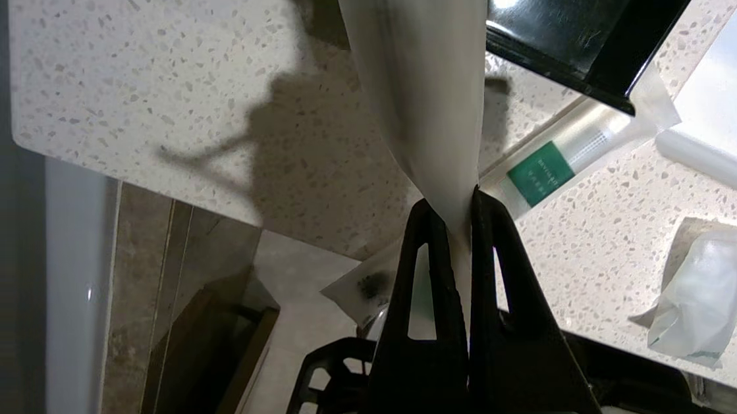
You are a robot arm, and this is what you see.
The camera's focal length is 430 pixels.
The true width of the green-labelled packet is 2.8cm.
